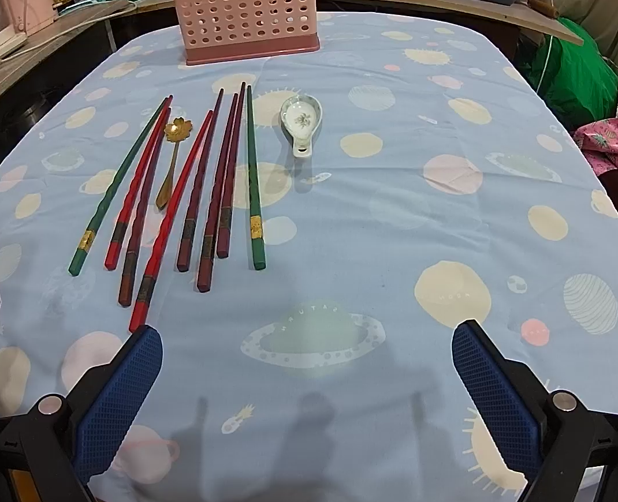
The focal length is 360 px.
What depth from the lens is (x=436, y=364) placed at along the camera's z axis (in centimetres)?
17.5

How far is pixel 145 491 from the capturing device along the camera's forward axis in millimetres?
137

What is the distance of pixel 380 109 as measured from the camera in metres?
0.320

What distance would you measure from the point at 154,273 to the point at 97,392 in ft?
0.494

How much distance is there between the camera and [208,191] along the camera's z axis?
0.862ft

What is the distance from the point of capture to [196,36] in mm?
394

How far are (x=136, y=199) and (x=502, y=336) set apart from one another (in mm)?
279

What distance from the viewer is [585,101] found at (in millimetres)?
673

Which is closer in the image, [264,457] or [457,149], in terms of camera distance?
[264,457]

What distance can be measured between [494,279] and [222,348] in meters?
0.168

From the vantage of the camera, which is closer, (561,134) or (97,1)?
(561,134)

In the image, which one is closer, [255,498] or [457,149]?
[255,498]

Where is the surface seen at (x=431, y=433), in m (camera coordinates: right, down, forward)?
(0.060, 0.091, 0.153)

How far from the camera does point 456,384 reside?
0.168m

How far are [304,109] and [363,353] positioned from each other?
0.233 m

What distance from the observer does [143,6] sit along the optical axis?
602mm

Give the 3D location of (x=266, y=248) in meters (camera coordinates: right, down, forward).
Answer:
(-0.027, -0.002, 0.228)

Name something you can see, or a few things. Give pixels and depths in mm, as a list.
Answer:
- white ceramic spoon (301, 123): 305 mm
- pink perforated utensil holder (246, 11): 369 mm
- table (422, 244): 222 mm
- gold flower-shaped spoon (171, 158): 294 mm
